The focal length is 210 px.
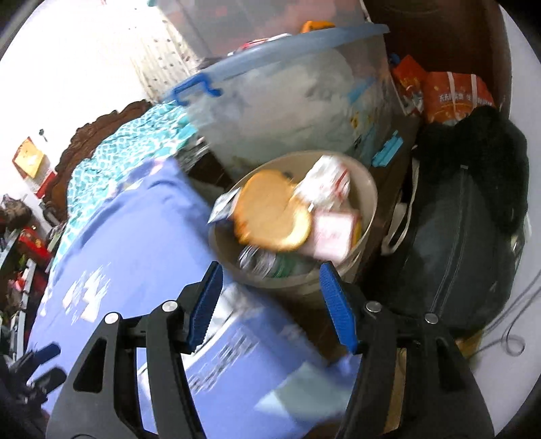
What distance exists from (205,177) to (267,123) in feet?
1.23

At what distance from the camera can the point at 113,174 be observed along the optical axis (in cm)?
101.8

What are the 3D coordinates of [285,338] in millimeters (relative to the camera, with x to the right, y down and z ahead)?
(13, 96, 147)

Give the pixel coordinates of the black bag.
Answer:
[463,246]

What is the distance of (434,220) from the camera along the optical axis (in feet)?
1.17

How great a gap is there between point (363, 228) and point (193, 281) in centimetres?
19.1

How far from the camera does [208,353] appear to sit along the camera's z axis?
0.469 ft

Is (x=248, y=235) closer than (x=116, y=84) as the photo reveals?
Yes

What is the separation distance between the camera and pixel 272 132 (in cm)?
34.1

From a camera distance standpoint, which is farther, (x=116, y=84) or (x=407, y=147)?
(x=116, y=84)

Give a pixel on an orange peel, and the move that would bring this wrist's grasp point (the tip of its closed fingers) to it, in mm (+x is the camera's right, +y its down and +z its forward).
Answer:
[274, 216], offset (4, -38, 111)

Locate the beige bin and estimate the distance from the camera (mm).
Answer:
[367,202], 221 mm

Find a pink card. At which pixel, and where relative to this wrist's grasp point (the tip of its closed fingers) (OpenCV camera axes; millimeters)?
(332,232), offset (72, -19, 106)

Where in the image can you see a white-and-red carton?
[329, 183]

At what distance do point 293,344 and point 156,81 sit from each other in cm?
237.2

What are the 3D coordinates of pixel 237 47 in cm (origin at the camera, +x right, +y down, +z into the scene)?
(-6.2, -32.8, 30.0)

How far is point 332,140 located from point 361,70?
190 mm

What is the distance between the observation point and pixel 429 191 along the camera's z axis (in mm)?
399

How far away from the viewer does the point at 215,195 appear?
1.975 ft

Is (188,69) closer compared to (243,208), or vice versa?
(243,208)

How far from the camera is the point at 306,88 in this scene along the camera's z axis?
24.8cm

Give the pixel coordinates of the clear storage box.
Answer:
(287, 111)

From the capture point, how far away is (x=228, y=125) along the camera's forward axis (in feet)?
1.29
